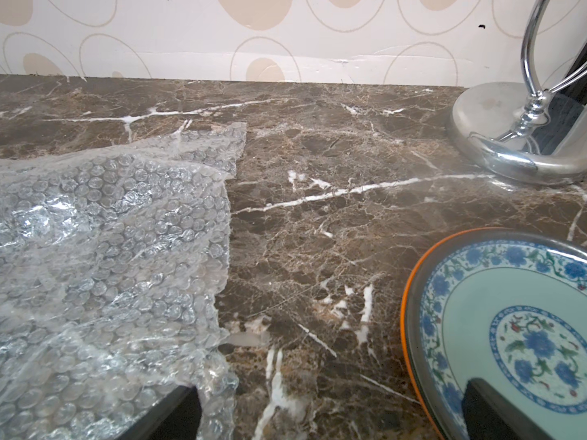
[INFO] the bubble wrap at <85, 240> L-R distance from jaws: Left 0.195 meters
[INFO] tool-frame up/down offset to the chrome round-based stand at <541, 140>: Up 0.053 meters
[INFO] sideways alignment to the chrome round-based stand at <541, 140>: Right 0.193 meters
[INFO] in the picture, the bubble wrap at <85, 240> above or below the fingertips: Above
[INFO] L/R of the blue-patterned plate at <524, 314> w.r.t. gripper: Right
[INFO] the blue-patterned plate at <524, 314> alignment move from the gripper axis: Right 0.114 meters, down 0.021 meters
